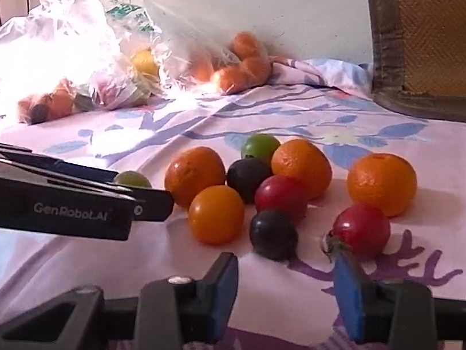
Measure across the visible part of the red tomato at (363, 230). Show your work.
Real span: about 2.8 cm
Edge pixels: (340, 212), (385, 247)
Span in the image = sqrt((385 - 340)^2 + (247 - 212)^2) = 57 px
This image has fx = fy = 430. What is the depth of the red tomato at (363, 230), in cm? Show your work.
Distance = focal length * real span / span in the image = 430 * 2.8 / 57 = 21.1 cm
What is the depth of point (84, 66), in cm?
46.1
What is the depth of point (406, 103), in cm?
41.1
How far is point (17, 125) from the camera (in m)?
0.435
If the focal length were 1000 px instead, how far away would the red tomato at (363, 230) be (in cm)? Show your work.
Distance = focal length * real span / span in the image = 1000 * 2.8 / 57 = 49.1 cm
